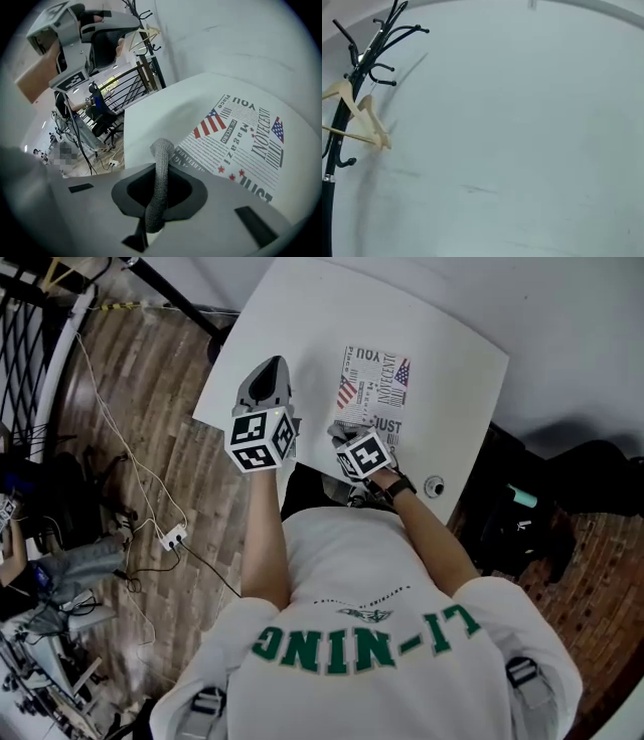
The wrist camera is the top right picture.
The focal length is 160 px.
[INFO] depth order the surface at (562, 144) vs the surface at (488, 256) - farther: surface at (562, 144)
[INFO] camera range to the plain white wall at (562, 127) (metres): 0.549
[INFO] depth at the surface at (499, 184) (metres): 0.508
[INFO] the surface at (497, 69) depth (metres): 0.702
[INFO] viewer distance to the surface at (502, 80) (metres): 0.675
